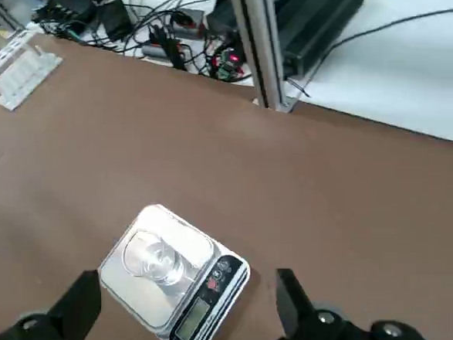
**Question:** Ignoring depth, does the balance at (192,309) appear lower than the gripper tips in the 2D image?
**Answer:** Yes.

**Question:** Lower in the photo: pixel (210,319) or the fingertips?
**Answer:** Pixel (210,319) is lower in the photo.

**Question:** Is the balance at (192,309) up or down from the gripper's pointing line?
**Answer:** It's down in the gripper's frame.

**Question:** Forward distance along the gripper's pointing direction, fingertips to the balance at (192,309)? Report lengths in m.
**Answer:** 0.224 m in the pointing direction.

